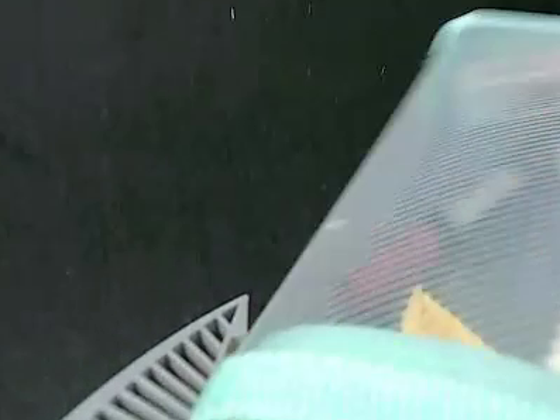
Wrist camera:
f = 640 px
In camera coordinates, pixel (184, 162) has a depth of 272 millimeters.
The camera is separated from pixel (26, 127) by 281 millimeters.
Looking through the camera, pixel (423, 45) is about 260 millimeters away.
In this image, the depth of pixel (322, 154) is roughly 266 millimeters.
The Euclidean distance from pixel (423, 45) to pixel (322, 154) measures 60 millimeters.
